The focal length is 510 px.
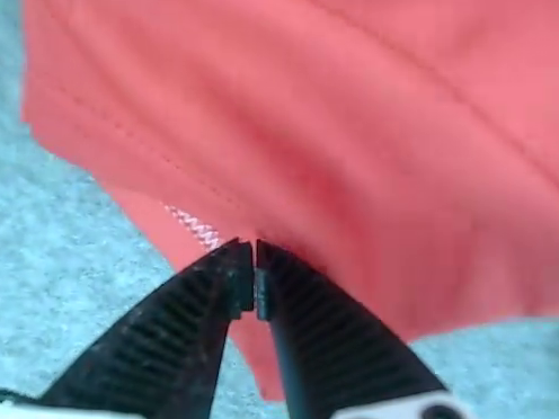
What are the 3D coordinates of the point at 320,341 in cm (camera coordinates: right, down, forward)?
(0.8, 2.5, 9.8)

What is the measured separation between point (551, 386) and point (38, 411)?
139mm

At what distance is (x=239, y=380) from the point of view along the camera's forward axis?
17.2 centimetres

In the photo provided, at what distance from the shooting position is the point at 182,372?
0.295ft

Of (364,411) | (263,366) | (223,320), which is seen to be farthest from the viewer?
(263,366)

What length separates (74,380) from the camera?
0.283 ft

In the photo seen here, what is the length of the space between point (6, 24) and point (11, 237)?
6.3 cm

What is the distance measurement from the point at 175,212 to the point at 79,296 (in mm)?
45

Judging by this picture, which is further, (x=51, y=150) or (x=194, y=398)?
(x=51, y=150)

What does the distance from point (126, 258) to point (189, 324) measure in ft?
0.168

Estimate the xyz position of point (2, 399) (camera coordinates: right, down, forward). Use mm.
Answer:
(-102, 70, 193)

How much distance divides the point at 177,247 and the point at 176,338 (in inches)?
1.81

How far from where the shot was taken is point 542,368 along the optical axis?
0.485 feet

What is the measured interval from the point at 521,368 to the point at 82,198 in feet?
0.429

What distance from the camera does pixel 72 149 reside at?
0.135m

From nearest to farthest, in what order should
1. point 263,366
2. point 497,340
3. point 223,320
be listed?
point 223,320 < point 497,340 < point 263,366

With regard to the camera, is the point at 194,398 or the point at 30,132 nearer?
the point at 194,398

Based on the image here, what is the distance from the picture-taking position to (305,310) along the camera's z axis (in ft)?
0.353

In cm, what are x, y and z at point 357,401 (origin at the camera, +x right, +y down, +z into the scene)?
(1.3, 3.1, 8.5)

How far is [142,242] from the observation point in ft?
0.462

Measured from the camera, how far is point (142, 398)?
0.084 metres

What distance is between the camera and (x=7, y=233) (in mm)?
145

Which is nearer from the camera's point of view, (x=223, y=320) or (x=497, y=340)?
(x=223, y=320)
